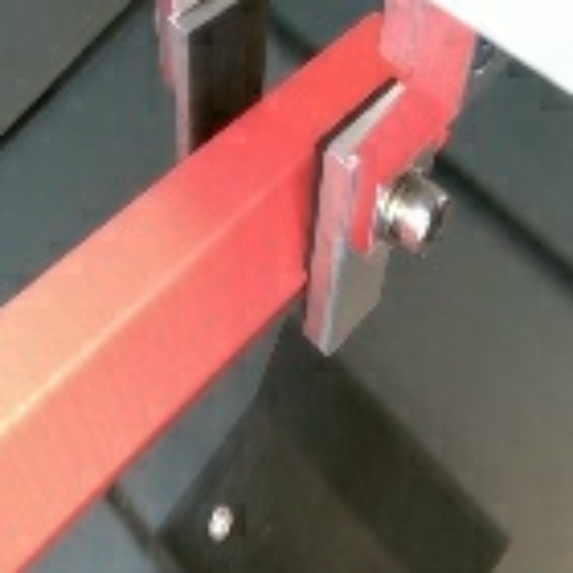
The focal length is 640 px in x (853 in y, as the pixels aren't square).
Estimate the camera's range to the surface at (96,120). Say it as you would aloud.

Forty centimetres

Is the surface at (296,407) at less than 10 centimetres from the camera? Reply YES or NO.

NO

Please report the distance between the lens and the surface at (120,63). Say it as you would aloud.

Forty-one centimetres

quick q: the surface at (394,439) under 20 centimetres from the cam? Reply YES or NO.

NO

